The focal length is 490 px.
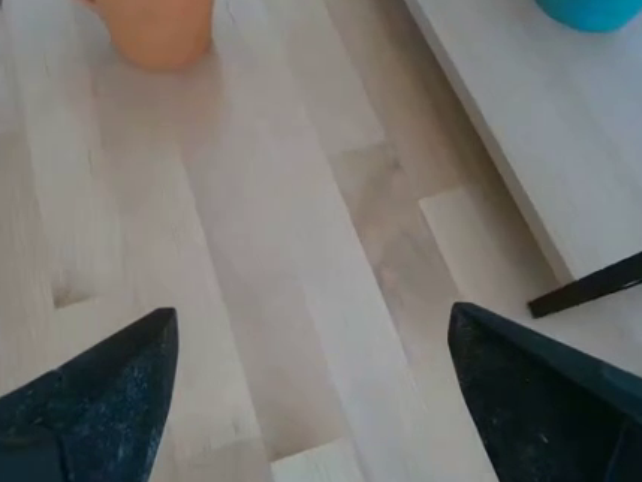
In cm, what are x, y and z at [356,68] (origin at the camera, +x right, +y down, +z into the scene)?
(2.5, -12.7, 36.8)

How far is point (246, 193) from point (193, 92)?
3.51 inches

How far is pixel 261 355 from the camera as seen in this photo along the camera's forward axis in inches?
10.57

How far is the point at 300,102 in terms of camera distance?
1.135ft

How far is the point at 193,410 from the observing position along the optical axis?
0.822 feet

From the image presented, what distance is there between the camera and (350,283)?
295mm

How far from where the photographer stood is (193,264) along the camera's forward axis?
28.3cm

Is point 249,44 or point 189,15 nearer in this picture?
point 189,15

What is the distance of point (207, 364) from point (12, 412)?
0.692 ft

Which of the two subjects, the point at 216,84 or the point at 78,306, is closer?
the point at 78,306

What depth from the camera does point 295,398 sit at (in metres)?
0.262

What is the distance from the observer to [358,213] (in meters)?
0.315

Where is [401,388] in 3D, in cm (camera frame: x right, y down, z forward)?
(4.4, 8.2, 27.5)

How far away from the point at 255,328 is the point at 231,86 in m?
0.176

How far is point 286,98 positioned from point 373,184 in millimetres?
89

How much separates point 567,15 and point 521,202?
14.4 cm

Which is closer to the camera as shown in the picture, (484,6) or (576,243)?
(576,243)

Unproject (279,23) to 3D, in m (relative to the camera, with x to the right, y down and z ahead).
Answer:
(-0.033, -0.167, 0.376)

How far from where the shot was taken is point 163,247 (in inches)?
11.19

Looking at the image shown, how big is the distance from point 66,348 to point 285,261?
0.132 meters

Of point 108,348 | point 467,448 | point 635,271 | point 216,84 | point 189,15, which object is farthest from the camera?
point 216,84

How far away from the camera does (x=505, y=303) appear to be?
0.307 m

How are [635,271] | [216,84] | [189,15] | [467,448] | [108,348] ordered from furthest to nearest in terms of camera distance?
[216,84] > [189,15] > [467,448] > [635,271] > [108,348]
